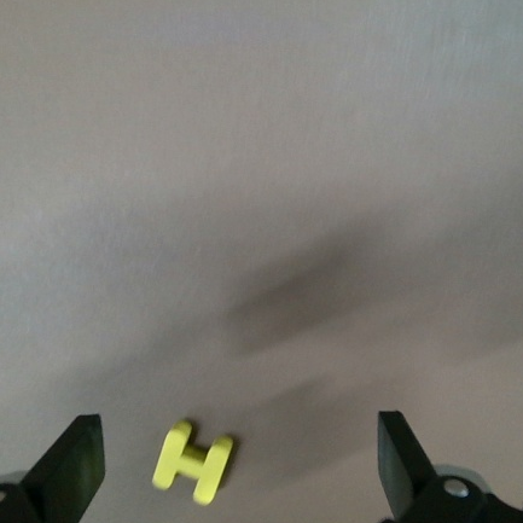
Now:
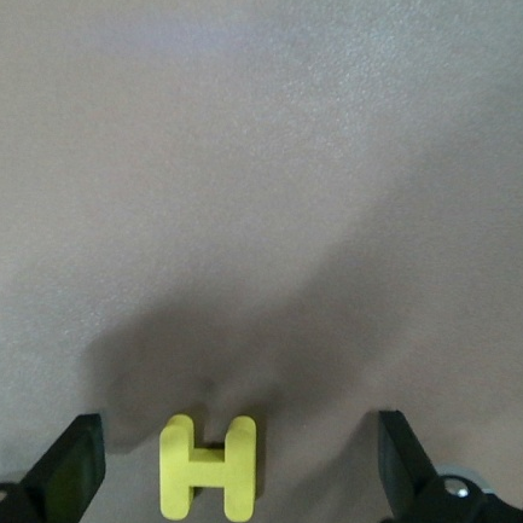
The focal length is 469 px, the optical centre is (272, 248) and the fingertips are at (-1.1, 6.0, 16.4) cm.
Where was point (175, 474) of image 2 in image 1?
[168, 460]
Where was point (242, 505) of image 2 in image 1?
[208, 492]
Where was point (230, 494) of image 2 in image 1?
[201, 484]
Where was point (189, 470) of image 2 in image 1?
[179, 461]
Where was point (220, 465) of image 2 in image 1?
[200, 464]
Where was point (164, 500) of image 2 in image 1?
[157, 473]
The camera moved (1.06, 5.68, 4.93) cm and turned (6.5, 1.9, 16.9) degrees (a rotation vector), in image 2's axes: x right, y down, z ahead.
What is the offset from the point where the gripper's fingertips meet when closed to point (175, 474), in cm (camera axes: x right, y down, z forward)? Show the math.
Same point in image 1: (168, 460)
Lens distortion: small
Corrected for the turn = (168, 460) rotated by (-6.5, -1.9, -16.9) degrees = (224, 554)
Disparity in y = 554 - 474 = 80 px
Pixels from centre = 554 - 248 = 306 px
Depth = (focal length · move down - pixels from centre · move ahead) / disparity = (469 · 5.68 - 306 · 4.93) / 80 = (2663.92 - 1508.58) / 80 = 1155.34 / 80 = 14.4 cm
Right of the camera = (x - centre x) · depth / focal length = (175 - 272) · 14.4 / 469 = -3.0 cm
Down from the camera = (y - centre y) · depth / focal length = (474 - 248) · 14.4 / 469 = 6.9 cm
From the fingertips = (right, down, depth) - fingertips = (-3.0, 6.9, 14.4) - (-1.1, 6.0, 16.4) = (-1.9, 0.9, -2.0) cm
Would closing now pinch that exact spot? yes
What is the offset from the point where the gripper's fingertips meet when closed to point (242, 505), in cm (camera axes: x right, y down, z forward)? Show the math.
Same point in image 1: (208, 492)
Lens distortion: small
Corrected for the turn = (208, 492) rotated by (-6.5, -1.9, -16.9) degrees = (275, 576)
Disparity in y = 576 - 505 = 71 px
Pixels from centre = 576 - 248 = 328 px
Depth = (focal length · move down - pixels from centre · move ahead) / disparity = (469 · 5.68 - 328 · 4.93) / 71 = (2663.92 - 1617.04) / 71 = 1046.88 / 71 = 14.7 cm
Right of the camera = (x - centre x) · depth / focal length = (242 - 272) · 14.7 / 469 = -0.9 cm
Down from the camera = (y - centre y) · depth / focal length = (505 - 248) · 14.7 / 469 = 8.1 cm
From the fingertips = (right, down, depth) - fingertips = (-0.9, 8.1, 14.7) - (-1.1, 6.0, 16.4) = (0.2, 2.1, -1.7) cm
Would closing now pinch that exact spot? no
